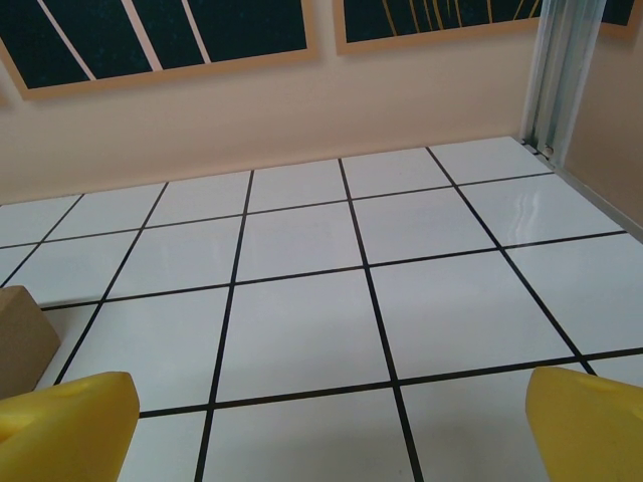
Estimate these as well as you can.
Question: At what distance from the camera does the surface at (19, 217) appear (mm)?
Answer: approximately 429 millimeters

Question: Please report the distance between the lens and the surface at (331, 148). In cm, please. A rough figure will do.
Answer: approximately 48 centimeters

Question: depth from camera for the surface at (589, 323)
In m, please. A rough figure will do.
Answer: approximately 0.23 meters

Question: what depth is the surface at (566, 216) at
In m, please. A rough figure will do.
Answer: approximately 0.31 meters

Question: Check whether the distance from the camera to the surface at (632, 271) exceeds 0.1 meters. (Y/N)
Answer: Y

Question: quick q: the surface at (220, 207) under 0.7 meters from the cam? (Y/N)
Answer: Y

